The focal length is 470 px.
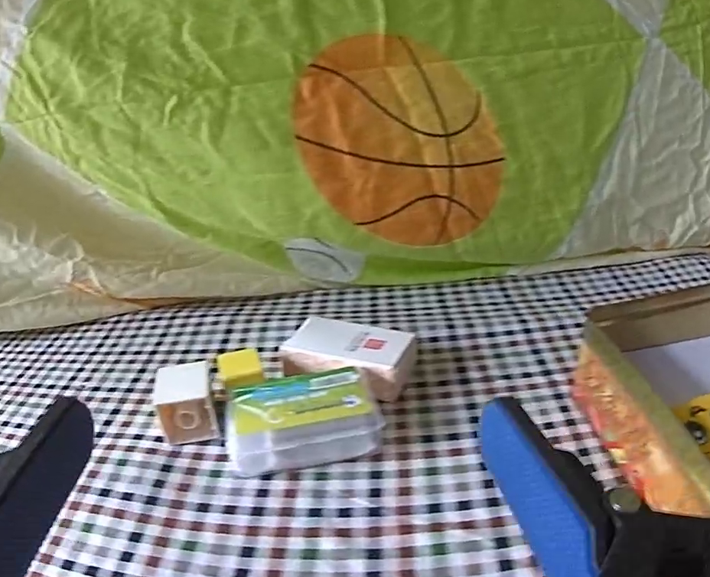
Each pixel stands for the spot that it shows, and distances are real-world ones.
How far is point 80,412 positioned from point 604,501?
113 millimetres

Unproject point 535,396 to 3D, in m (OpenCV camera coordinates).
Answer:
(0.111, 0.065, 0.265)

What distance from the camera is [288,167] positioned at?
0.321 metres

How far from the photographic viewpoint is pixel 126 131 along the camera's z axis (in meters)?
0.299

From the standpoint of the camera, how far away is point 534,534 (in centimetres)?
8.4

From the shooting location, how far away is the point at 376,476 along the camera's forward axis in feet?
0.730

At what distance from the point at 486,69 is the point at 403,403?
0.780ft

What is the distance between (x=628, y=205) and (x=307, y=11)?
0.312 metres

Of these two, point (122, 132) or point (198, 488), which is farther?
point (122, 132)

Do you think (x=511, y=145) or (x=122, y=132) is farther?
(x=511, y=145)

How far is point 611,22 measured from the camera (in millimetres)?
297

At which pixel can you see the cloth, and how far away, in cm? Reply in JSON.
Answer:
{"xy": [298, 572], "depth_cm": 17.1}

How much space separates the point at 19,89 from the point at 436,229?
34.7 cm

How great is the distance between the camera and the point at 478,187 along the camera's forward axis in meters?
0.342

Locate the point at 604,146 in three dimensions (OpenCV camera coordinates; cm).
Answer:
(21.3, -11.3, 34.0)

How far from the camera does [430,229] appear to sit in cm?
35.5

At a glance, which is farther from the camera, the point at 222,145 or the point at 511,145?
the point at 511,145

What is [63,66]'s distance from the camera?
26.5cm
